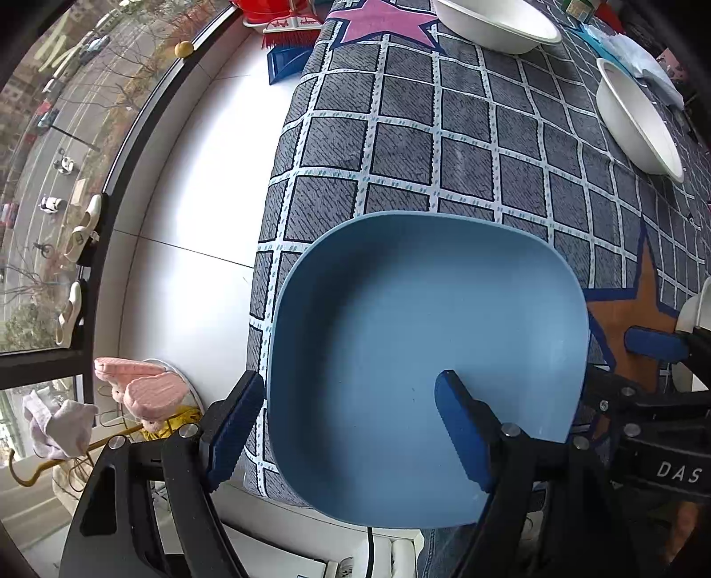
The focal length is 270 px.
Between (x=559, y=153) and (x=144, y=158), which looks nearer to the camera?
(x=559, y=153)

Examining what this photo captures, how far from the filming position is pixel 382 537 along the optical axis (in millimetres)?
712

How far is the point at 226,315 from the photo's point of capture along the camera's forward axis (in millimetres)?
742

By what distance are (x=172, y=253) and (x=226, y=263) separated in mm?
241

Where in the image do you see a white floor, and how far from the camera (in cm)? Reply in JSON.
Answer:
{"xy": [191, 177], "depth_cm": 77.4}

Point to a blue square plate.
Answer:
(413, 337)

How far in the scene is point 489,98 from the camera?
0.460 feet

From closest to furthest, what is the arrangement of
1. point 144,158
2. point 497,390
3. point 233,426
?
point 233,426, point 497,390, point 144,158

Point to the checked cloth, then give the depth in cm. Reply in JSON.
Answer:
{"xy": [400, 147], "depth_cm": 14.3}

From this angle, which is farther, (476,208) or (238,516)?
(238,516)

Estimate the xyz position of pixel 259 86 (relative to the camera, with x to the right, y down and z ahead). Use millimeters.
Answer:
(-361, -844, 768)

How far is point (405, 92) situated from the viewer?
0.14 metres

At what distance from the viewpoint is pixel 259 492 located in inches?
5.97

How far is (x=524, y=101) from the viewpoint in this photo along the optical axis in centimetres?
13.7

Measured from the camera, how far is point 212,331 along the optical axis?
0.75 meters

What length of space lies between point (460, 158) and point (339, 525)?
102.9 cm

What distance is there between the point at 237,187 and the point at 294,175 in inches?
29.35

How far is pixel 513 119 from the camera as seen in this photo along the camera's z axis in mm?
139

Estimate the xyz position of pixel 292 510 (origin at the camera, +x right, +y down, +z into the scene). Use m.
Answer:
(-0.204, 0.711, 0.725)

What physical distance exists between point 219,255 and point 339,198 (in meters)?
0.73
